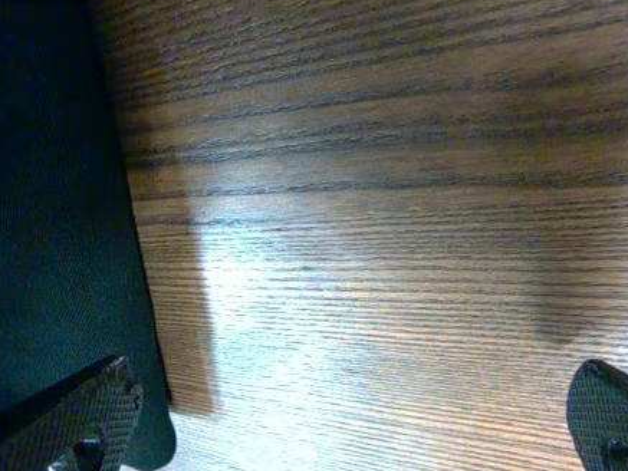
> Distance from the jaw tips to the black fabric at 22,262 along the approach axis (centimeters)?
around 5.1 cm
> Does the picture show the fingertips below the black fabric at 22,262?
yes
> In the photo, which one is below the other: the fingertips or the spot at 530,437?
the spot at 530,437
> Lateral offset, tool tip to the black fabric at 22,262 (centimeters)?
10.2 cm to the left
